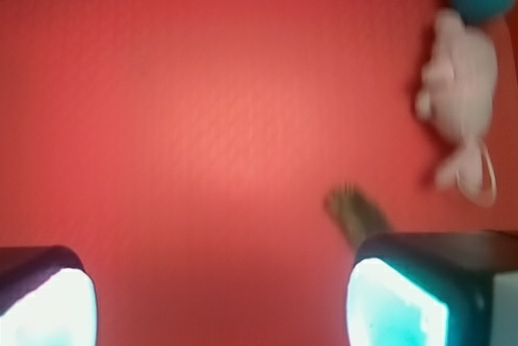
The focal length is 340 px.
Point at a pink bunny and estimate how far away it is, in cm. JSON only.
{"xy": [461, 93], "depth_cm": 18.5}
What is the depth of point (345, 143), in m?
0.213
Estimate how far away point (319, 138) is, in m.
0.214
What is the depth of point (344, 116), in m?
0.215
